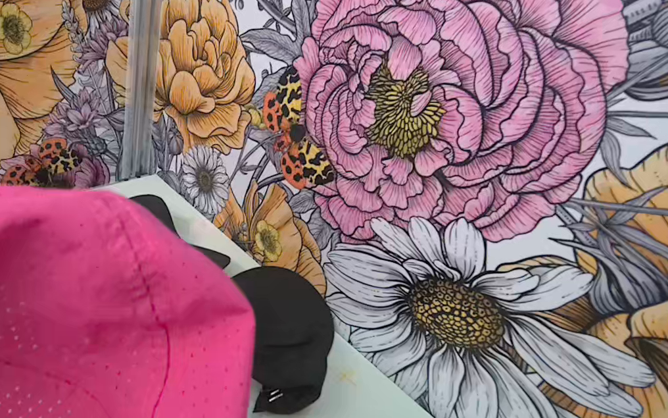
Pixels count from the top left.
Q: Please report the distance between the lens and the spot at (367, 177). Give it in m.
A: 0.570
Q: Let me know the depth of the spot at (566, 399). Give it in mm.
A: 515
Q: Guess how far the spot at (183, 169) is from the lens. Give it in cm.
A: 75.7
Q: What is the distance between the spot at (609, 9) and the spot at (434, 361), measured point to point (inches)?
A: 14.4
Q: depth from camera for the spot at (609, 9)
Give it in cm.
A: 43.0
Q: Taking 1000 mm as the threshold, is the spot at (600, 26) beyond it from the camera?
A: no
